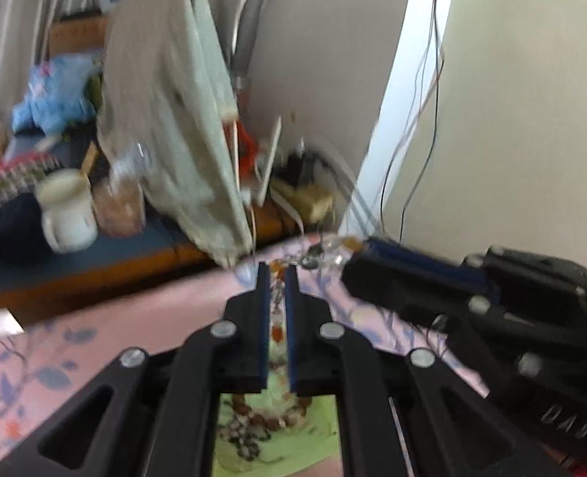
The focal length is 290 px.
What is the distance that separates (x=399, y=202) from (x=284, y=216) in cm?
26.0

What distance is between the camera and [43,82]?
55.2 centimetres

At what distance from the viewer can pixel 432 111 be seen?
1.561 ft

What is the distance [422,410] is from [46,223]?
0.414 m

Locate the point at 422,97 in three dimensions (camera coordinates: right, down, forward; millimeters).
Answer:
(249, -258, 467)

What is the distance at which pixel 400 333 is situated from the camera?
41.4 centimetres

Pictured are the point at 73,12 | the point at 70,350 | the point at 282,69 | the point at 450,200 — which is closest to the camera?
the point at 70,350

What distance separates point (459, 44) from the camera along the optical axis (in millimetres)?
376

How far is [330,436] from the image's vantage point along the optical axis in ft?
0.904

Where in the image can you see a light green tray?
[271,460]

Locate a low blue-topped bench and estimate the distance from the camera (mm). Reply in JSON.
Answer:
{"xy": [91, 256], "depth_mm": 348}

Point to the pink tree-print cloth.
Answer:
(10, 384)

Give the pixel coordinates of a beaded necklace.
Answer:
(313,256)

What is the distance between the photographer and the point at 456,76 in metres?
0.409

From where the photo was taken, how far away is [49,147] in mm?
534

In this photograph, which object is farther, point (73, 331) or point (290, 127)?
point (290, 127)

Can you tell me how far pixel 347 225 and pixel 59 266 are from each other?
0.518 meters

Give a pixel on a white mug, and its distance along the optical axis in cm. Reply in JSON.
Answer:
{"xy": [66, 214], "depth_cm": 30.4}

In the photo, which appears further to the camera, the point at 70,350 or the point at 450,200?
the point at 450,200

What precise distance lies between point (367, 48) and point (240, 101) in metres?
0.283

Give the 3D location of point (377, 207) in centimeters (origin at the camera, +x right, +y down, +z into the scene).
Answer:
(18.5, -6.5, 61.9)

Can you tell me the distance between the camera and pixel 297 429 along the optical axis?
27.7cm

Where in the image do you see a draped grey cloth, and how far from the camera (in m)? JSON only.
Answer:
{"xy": [175, 119], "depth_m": 0.330}
